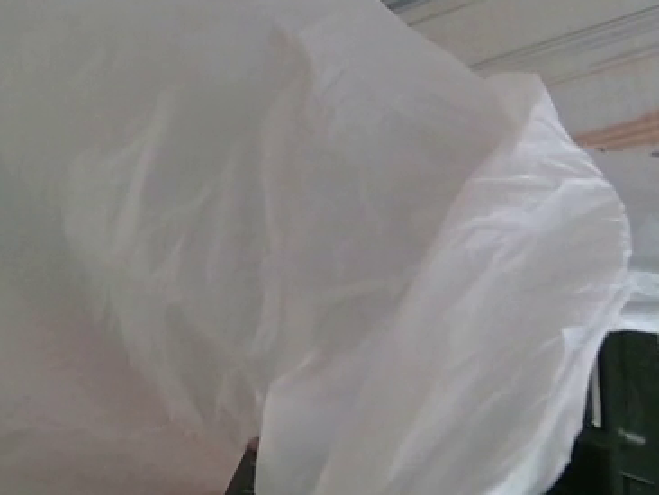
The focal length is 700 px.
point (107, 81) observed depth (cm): 16.8
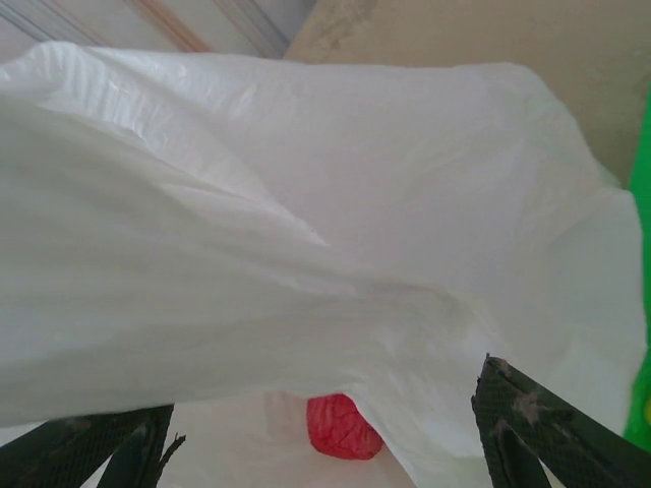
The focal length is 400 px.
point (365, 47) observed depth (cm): 51.4
